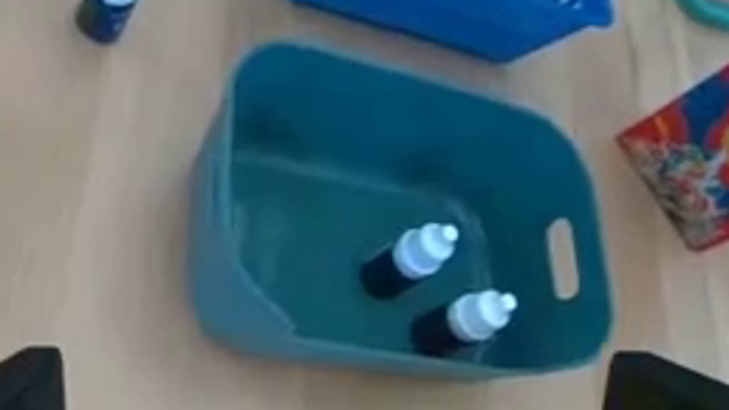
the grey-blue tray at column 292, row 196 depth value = 36.6 cm.
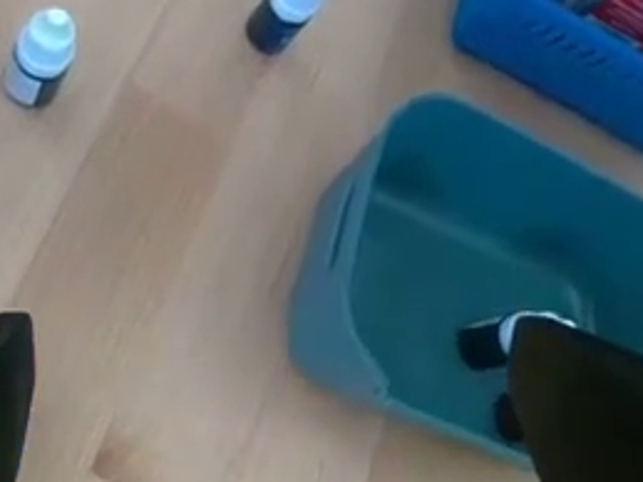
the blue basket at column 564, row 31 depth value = 33.3 cm.
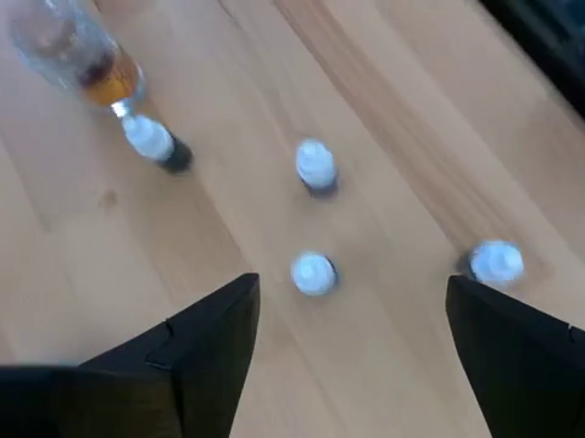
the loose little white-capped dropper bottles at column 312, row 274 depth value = 16.4 cm.
